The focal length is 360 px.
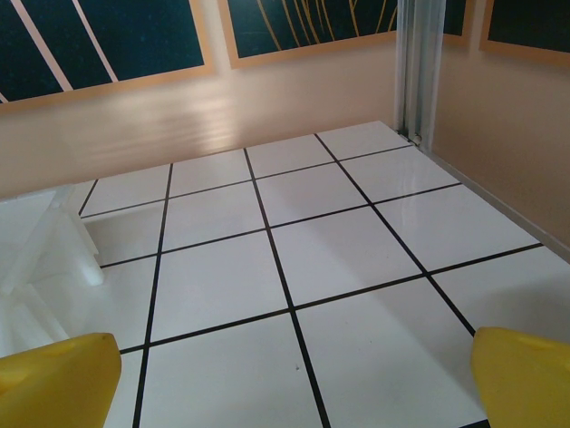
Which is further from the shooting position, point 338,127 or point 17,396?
point 338,127

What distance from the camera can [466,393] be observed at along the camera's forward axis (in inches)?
7.21

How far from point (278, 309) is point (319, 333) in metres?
0.035

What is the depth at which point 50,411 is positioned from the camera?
6.8cm

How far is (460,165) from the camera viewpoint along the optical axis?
1.503 ft

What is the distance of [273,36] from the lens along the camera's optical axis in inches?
17.32

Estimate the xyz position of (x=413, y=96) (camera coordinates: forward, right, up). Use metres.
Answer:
(0.491, 0.177, 0.161)

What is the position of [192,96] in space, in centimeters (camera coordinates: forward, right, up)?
(45.5, -11.8, 14.9)

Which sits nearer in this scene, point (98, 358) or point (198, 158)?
point (98, 358)

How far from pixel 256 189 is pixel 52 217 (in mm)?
202

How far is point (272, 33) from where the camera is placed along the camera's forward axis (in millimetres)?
437

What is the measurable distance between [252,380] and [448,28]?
0.442 m

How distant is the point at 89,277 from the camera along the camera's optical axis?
0.291 m

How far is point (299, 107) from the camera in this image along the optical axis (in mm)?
490

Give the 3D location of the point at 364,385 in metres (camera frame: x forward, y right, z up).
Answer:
(0.194, 0.044, -0.094)

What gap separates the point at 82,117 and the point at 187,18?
0.577ft

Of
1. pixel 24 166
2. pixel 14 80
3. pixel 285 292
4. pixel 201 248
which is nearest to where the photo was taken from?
pixel 285 292

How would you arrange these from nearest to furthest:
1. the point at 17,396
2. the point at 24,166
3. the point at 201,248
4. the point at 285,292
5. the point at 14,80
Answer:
1. the point at 17,396
2. the point at 285,292
3. the point at 201,248
4. the point at 14,80
5. the point at 24,166

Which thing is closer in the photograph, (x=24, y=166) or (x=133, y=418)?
(x=133, y=418)

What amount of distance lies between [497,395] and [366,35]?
0.470m

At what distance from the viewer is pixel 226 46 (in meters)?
0.434

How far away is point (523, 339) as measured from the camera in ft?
0.261

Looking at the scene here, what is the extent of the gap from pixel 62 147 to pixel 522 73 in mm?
524
